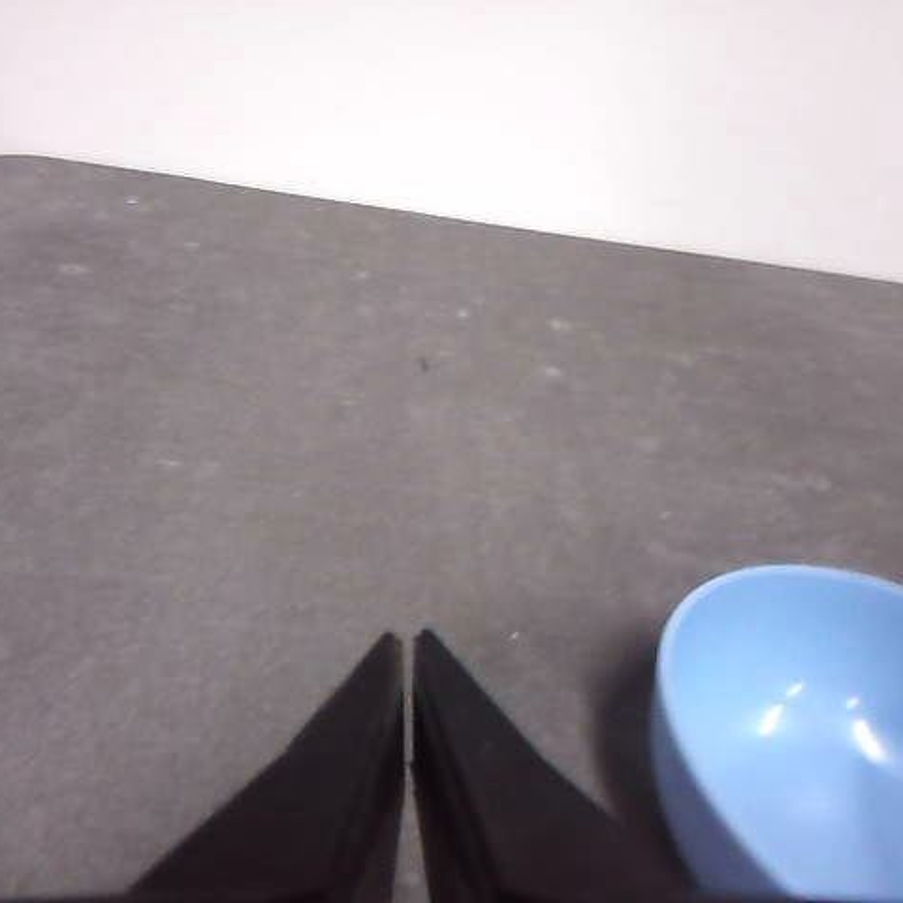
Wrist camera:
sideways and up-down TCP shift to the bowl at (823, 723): 5.3 in right, then 4.3 in down.
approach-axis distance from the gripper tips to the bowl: 5.0 in.
